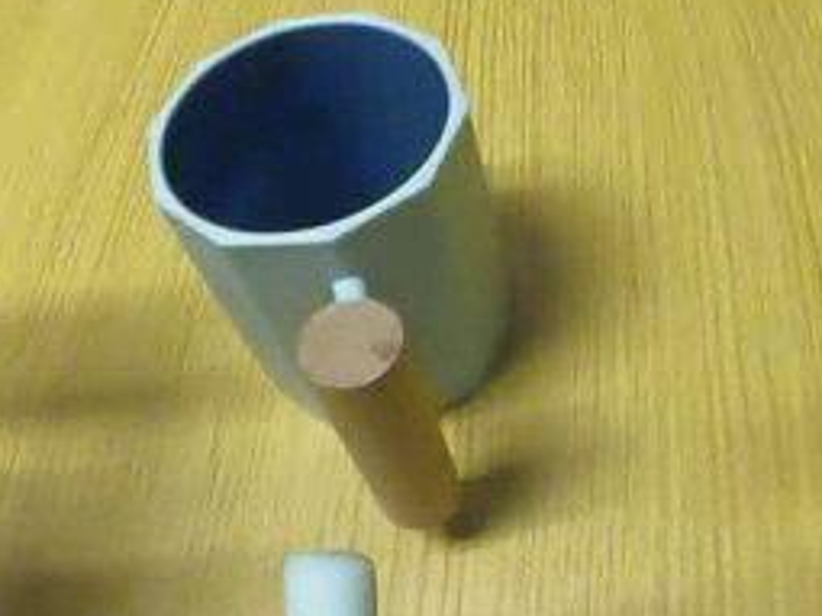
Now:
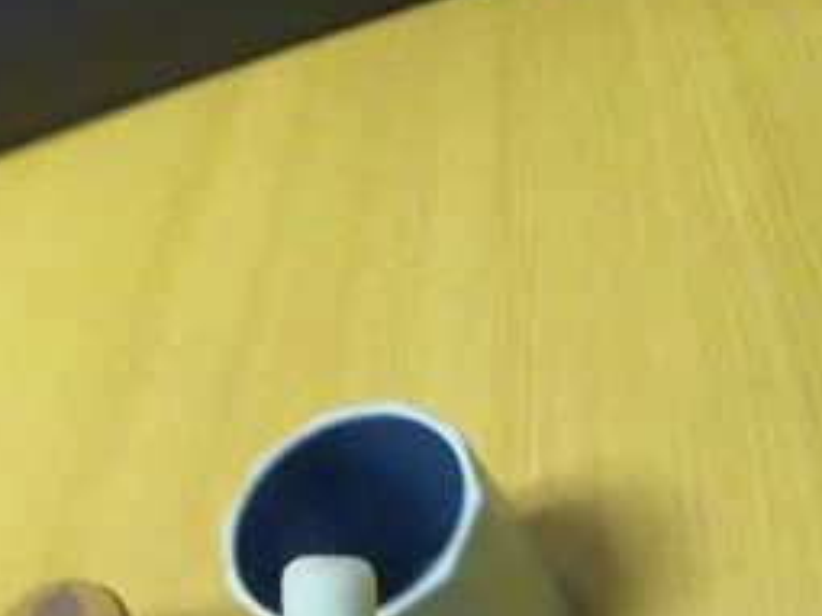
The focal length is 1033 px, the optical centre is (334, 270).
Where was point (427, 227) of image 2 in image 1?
out of view
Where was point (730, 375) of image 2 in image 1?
[683, 96]
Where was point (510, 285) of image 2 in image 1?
out of view
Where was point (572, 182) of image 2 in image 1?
out of view
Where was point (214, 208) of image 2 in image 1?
out of view
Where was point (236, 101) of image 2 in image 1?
out of view
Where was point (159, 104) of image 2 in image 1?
out of view
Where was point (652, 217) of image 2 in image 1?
out of view
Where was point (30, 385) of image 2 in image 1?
out of view
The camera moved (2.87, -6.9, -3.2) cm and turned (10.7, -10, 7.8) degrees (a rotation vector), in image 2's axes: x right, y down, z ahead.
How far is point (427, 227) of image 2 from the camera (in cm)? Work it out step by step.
In image 1: out of view, so can't triangulate
Depth by eye ≈ 49.3 cm
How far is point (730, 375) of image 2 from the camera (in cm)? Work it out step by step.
In image 1: (683, 96)
Lens distortion: too large to triangulate
Depth by eye ≈ 35.2 cm
